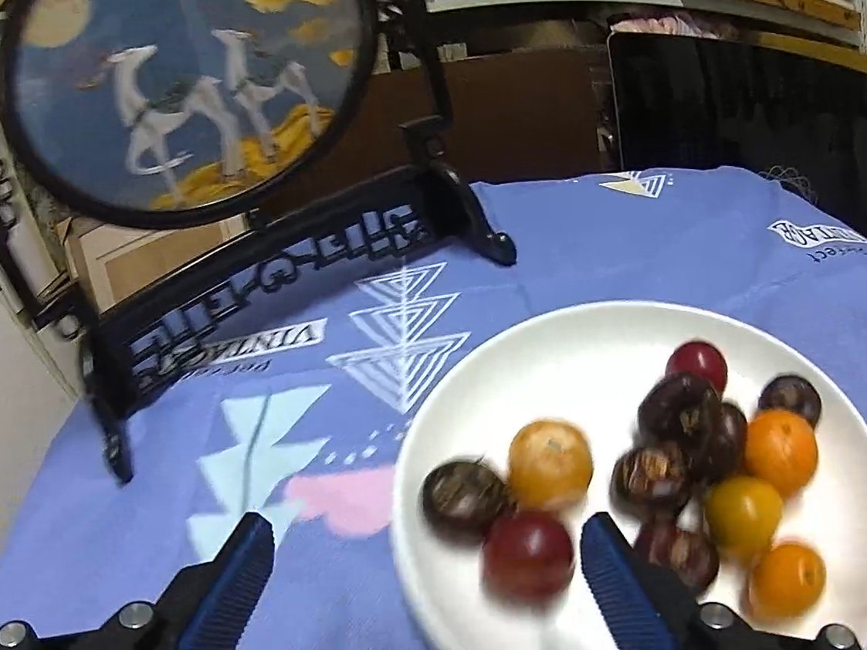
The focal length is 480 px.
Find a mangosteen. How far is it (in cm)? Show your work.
Location: (462, 500)
Edge pixels: (432, 530), (492, 469)
Apparent span = sqrt((492 - 432)^2 + (530 - 469)^2) = 86 px
Real span ≈ 3.7 cm
Depth = focal length * real span / apparent span = 480 * 3.7 / 86 = 20.7 cm
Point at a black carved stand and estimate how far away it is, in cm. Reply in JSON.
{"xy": [186, 68], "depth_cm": 25.2}
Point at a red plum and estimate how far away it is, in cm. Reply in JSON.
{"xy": [527, 556], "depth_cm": 16.9}
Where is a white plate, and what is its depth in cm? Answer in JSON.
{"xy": [472, 400], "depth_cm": 25.7}
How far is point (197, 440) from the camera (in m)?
0.317
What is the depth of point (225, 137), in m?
0.298
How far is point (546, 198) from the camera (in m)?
0.505
